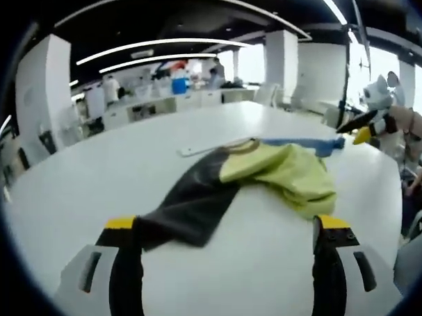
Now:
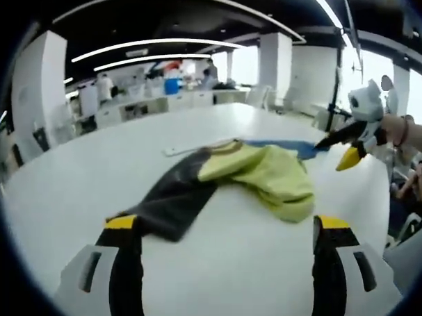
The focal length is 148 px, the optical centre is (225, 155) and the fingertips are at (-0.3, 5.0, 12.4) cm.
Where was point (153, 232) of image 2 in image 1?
[175, 238]
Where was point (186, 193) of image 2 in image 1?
[209, 196]
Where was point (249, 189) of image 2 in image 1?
[272, 188]
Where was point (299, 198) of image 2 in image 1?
[323, 196]
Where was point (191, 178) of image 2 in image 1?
[212, 179]
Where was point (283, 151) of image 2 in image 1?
[303, 150]
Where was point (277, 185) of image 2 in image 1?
[300, 184]
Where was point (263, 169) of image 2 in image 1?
[287, 168]
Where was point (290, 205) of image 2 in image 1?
[315, 203]
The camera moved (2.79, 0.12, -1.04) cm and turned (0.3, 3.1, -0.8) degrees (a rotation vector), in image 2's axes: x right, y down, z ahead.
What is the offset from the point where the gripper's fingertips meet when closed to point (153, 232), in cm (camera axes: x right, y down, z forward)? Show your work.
Match in image 1: (175, 238)
Lens distortion: too large to triangulate
Depth: about 19.2 cm
Right of the camera: about -11.6 cm
Down from the camera: about 12.2 cm
From the fingertips = (right, down, depth) - fingertips = (-11.6, 12.2, 19.2) - (-0.3, 5.0, 12.4) = (-11.3, 7.2, 6.8) cm
Would closing now pinch that exact spot? no
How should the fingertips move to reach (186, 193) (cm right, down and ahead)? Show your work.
Match in image 1: (209, 196)
Lens distortion: too large to triangulate
Depth: about 26.9 cm
Right of the camera: about -7.5 cm
Down from the camera: about 7.2 cm
From the fingertips = (right, down, depth) - fingertips = (-7.5, 7.2, 26.9) - (-0.3, 5.0, 12.4) = (-7.2, 2.2, 14.5) cm
Would closing now pinch that exact spot? no
